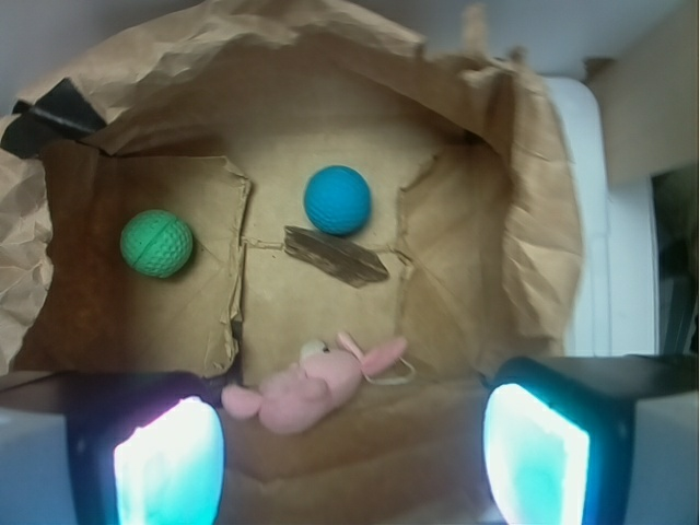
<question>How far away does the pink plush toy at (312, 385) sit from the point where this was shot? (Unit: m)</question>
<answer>0.197</answer>
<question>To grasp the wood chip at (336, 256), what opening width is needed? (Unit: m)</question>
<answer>0.024</answer>
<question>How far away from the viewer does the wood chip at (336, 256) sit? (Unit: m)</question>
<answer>0.223</answer>
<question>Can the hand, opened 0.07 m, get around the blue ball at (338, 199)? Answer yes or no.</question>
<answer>yes</answer>
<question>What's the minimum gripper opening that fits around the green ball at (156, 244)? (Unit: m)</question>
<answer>0.040</answer>
